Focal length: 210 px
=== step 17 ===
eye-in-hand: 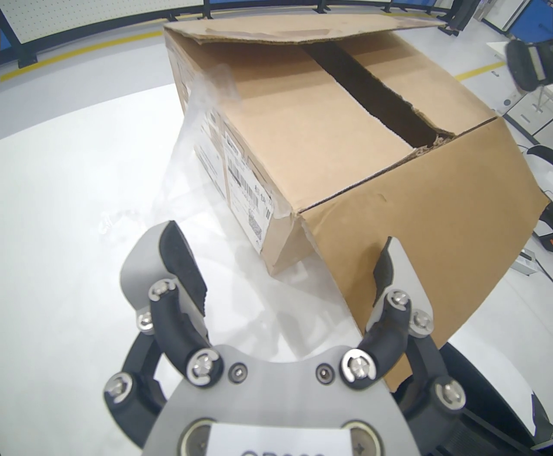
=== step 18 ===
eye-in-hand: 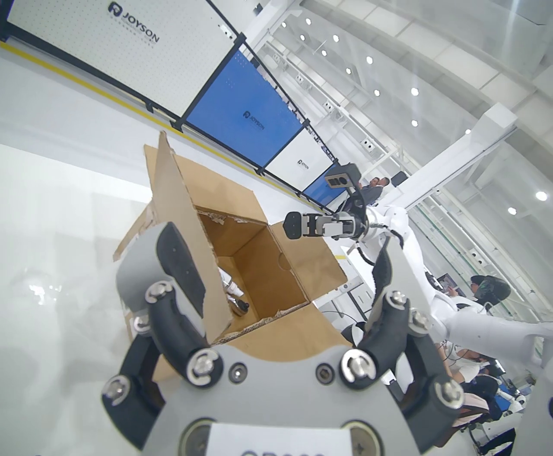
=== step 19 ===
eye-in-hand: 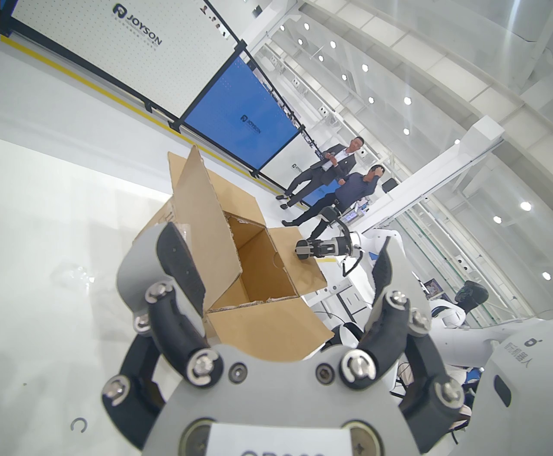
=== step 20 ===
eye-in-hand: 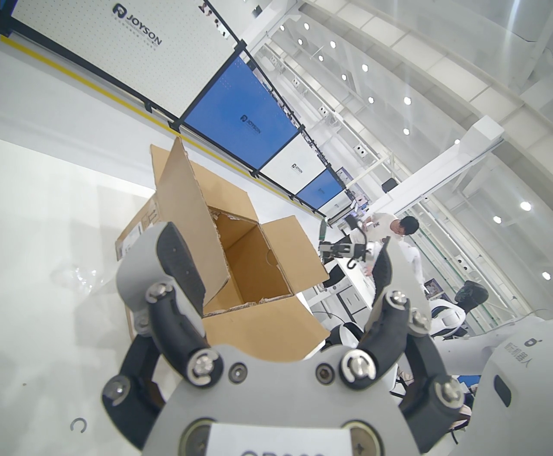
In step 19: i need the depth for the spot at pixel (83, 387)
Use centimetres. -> Its depth is about 25.0 centimeters.
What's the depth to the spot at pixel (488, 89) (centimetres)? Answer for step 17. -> About 231.5 centimeters from the camera.
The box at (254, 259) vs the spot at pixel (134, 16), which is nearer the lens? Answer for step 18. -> That's the box at (254, 259).
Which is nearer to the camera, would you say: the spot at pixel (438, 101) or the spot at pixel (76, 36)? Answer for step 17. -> Looks like the spot at pixel (438, 101).
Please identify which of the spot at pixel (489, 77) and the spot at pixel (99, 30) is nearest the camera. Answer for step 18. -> I'd say the spot at pixel (99, 30).
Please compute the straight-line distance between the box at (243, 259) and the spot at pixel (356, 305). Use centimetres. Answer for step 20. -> Straight line: 301.4 centimeters.
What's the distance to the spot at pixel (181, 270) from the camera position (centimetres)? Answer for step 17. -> 9.4 centimeters.
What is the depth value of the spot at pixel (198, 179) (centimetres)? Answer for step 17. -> Somewhere near 30.6 centimeters.
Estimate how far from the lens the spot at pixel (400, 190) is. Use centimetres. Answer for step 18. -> The spot at pixel (400, 190) sits about 621.9 centimeters away.
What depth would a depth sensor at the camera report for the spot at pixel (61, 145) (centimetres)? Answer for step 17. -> Estimated at 29.3 centimeters.
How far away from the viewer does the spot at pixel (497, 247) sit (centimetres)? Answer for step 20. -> It's 662.0 centimeters away.
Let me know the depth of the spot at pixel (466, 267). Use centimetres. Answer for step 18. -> About 678.1 centimeters.
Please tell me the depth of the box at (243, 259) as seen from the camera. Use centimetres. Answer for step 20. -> 63.2 centimeters from the camera.
